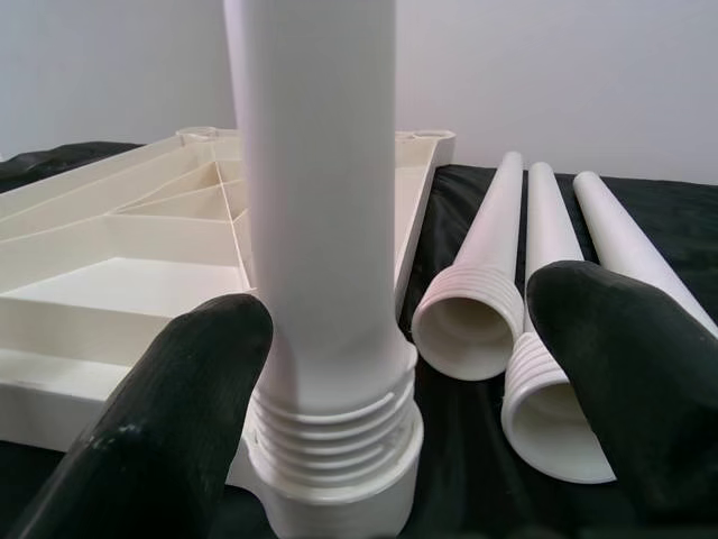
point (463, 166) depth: 62 cm
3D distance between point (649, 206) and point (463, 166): 23 cm
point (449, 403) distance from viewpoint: 20 cm
